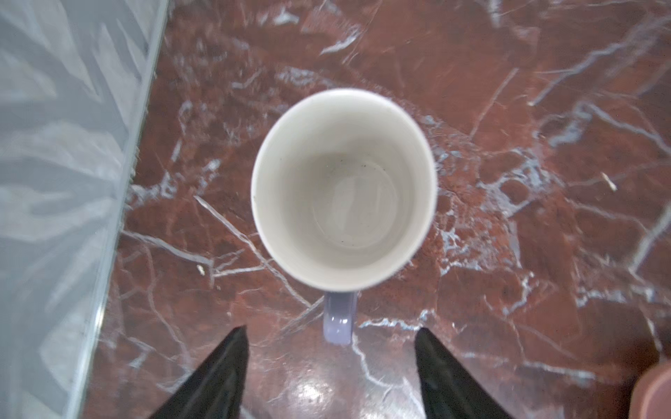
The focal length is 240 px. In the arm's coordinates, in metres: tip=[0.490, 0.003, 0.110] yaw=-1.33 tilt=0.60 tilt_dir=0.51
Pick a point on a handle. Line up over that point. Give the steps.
Handle: at (341, 301)
Going straight down, the gripper lands at: (341, 321)
Error right in the image ~ 0.000 m
Error up in the image ~ 0.010 m
Image right, in the arm's axes = (cos(yaw), sin(yaw)) = (cos(-1.33), sin(-1.33)) = (0.238, -0.971)
Image up, in the arm's axes = (-sin(yaw), cos(yaw)) = (0.971, 0.238)
Move = error right * image right + error up * image up = 0.000 * (0.238, -0.971) + 0.010 * (0.971, 0.238) = (0.010, 0.002) m
Goal = tip + move = (0.490, 0.003) + (0.010, 0.002) = (0.500, 0.005) m
Distance to move = sqrt(0.010**2 + 0.002**2) = 0.010 m
Lined up before moving (within 0.02 m)? 0.010 < 0.02, so yes
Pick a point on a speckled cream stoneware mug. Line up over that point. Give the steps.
Speckled cream stoneware mug: at (343, 176)
Going straight down, the gripper lands at: (341, 321)
Error right in the image ~ -0.007 m
Error up in the image ~ 0.087 m
Image right, in the arm's axes = (cos(yaw), sin(yaw)) = (cos(-1.33), sin(-1.33)) = (0.238, -0.971)
Image up, in the arm's axes = (-sin(yaw), cos(yaw)) = (0.971, 0.238)
Move = error right * image right + error up * image up = -0.007 * (0.238, -0.971) + 0.087 * (0.971, 0.238) = (0.083, 0.028) m
Goal = tip + move = (0.490, 0.003) + (0.083, 0.028) = (0.573, 0.031) m
Distance to move = sqrt(0.083**2 + 0.028**2) = 0.088 m
Lined up before moving (within 0.02 m)? 0.088 >= 0.02, so no
